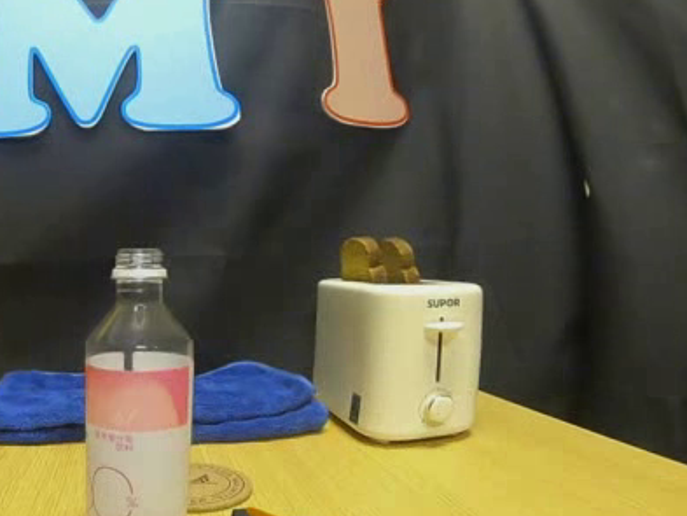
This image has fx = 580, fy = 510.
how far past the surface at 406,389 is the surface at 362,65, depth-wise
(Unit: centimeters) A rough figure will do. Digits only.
28

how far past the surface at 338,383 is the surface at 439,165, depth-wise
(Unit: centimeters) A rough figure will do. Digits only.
24

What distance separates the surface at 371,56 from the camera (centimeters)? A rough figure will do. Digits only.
79

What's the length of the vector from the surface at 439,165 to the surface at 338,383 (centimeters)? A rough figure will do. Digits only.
41

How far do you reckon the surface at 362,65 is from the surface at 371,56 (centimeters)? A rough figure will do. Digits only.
3

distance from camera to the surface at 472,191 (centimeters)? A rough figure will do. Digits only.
83

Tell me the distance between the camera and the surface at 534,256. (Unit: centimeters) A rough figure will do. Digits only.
88

